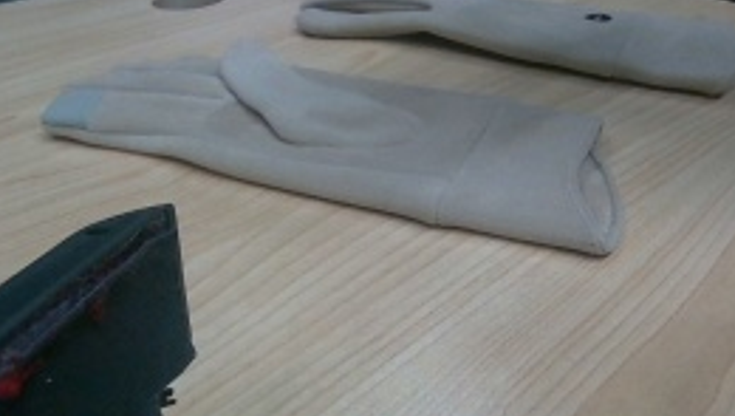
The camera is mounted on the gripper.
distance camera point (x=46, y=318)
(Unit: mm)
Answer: Approximately 66 millimetres
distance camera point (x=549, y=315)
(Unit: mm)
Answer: Approximately 175 millimetres
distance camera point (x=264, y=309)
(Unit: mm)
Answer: Approximately 185 millimetres
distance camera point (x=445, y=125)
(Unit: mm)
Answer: Approximately 270 millimetres
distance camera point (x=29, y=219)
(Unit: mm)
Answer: Approximately 231 millimetres
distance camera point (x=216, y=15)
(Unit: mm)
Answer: Approximately 405 millimetres
